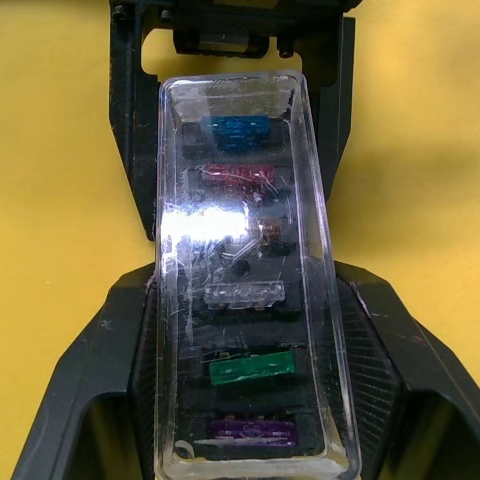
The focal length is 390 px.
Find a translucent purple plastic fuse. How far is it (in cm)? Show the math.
Location: (226, 432)
Edges: (208, 433), (295, 433)
Span in the image = 295 − 208 = 87 px
Real span ≈ 1.8 cm
Distance from the camera = focal length × real span ÷ span in the image = 390 × 1.8 ÷ 87 = 8.1 cm
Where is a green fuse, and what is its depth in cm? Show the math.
Location: (275, 364)
Edges: (210, 374), (293, 360)
Span in the image = √((293 − 210)² + (374 − 360)²) = 84 px
Real span ≈ 1.8 cm
Distance from the camera = focal length × real span ÷ span in the image = 390 × 1.8 ÷ 84 = 8.4 cm
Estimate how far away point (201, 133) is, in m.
0.105
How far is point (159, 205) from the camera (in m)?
0.104
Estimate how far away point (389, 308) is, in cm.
7.1
